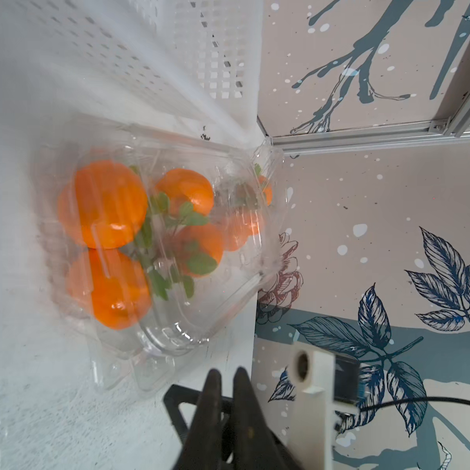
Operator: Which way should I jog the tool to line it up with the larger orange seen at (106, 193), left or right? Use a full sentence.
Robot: The side of the gripper that the larger orange seen at (106, 193) is on is the left.
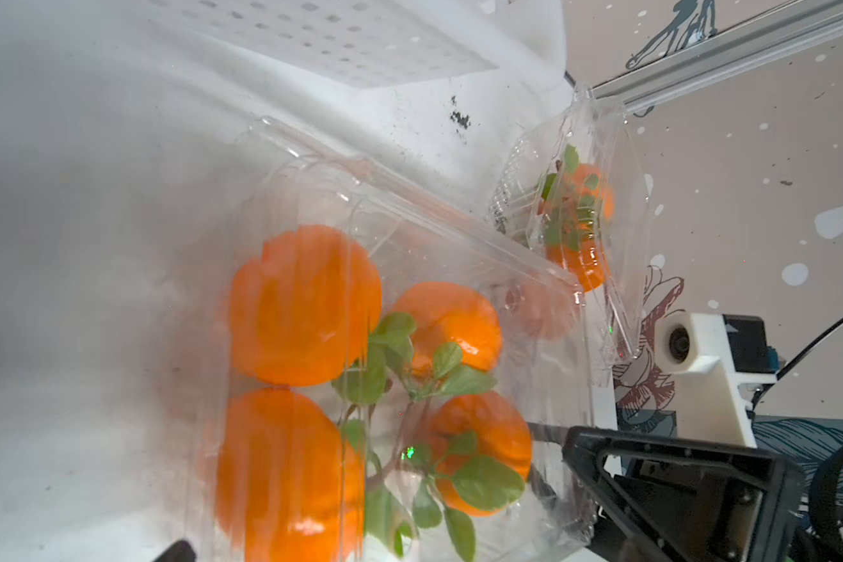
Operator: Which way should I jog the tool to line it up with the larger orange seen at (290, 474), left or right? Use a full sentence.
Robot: The side of the gripper that the larger orange seen at (290, 474) is on is the left.
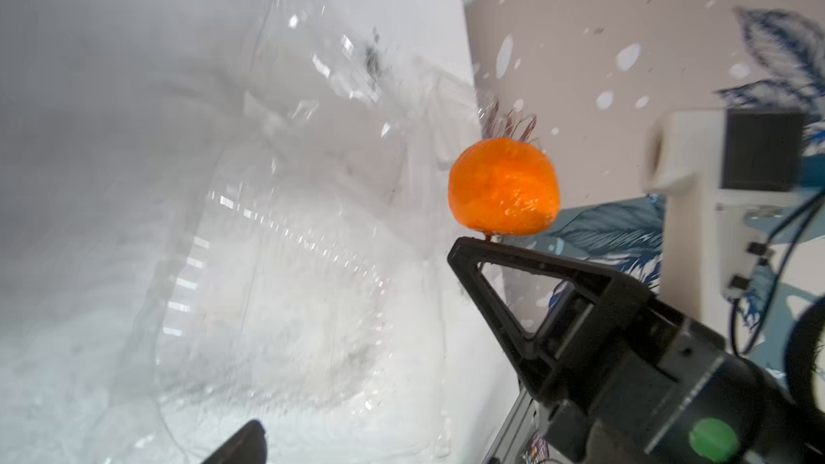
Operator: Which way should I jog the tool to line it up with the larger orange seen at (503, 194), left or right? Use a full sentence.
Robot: The side of the gripper that the larger orange seen at (503, 194) is on is the right.
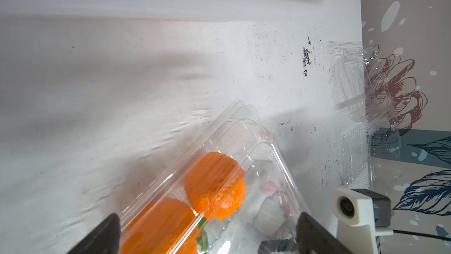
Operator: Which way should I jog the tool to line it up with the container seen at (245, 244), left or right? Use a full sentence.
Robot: The side of the gripper that the container seen at (245, 244) is on is the right.
